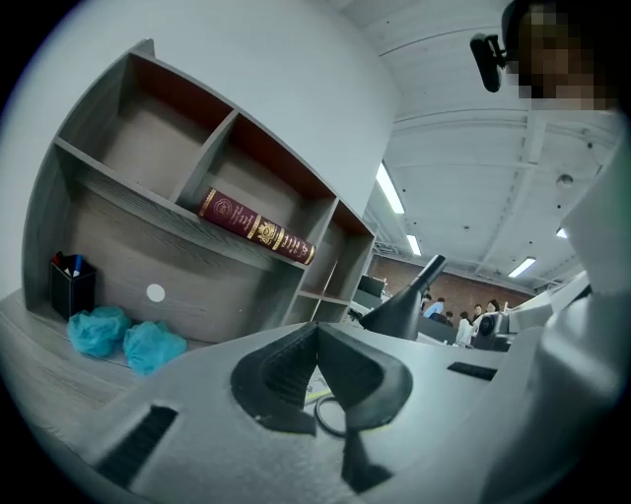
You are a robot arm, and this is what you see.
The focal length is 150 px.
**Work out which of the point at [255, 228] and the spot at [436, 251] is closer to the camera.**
The point at [255, 228].

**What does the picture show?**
A fisheye view over a black gripper shows a wooden shelf unit with a dark red book-like item, a black pen holder and crumpled teal bundles, with an office-like room behind.

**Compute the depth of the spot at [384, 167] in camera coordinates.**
151.6 centimeters.

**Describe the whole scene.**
A grey wooden shelf unit stands against a white wall on the left, holding a dark red item with gold decoration, with a black pen holder and two crumpled teal bundles below it. Black gripper jaws fill the lower middle of the view. On the right is a large room with a white ceiling, strip lights, a brick wall and several people in the distance.

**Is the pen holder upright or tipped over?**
The pen holder is upright.

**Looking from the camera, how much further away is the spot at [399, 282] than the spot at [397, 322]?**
370.5 centimeters.

